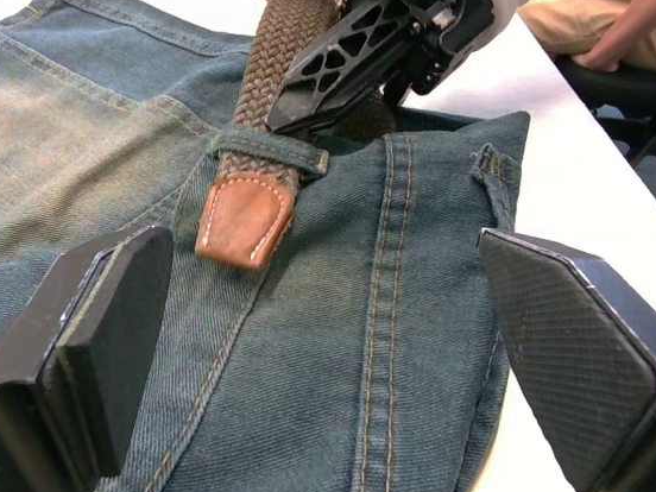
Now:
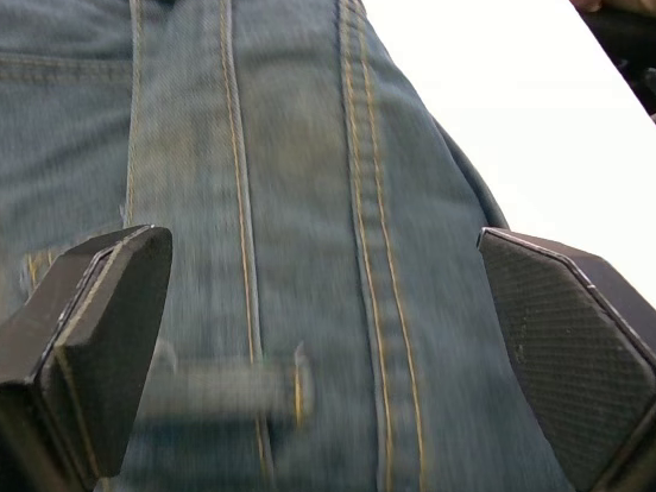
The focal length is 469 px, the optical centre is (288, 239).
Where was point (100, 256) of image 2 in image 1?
on the gripper
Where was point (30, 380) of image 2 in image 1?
on the gripper
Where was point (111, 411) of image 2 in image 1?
on the gripper
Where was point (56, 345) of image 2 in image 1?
on the gripper
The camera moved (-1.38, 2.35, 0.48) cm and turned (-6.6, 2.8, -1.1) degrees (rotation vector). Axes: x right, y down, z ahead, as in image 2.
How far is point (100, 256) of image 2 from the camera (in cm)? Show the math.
In image 1: it moves with the camera, so can't triangulate
Depth ≈ 7.4 cm
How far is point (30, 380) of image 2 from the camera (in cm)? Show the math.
In image 1: it moves with the camera, so can't triangulate
Depth ≈ 5.4 cm
